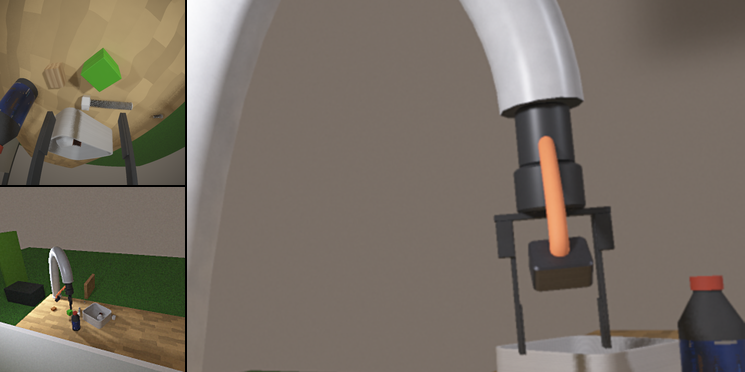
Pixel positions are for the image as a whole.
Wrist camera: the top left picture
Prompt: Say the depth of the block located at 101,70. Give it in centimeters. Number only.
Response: 12.3

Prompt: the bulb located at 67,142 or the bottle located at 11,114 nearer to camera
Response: bottle

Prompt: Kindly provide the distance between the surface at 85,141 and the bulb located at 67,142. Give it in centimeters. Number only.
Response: 11.5

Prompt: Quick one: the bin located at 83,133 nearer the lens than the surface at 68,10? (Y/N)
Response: N

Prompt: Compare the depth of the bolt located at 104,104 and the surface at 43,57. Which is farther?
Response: bolt located at 104,104

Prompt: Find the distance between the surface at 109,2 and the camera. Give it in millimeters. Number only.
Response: 96

